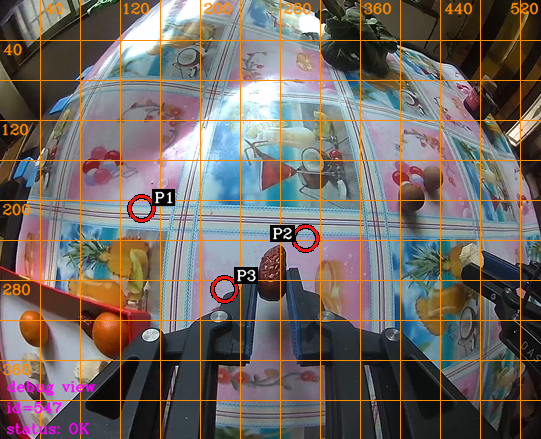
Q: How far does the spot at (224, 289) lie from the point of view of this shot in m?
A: 0.144
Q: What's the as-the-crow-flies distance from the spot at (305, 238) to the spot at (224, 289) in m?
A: 0.067
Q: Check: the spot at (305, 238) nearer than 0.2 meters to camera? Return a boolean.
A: True
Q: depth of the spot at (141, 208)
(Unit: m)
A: 0.163
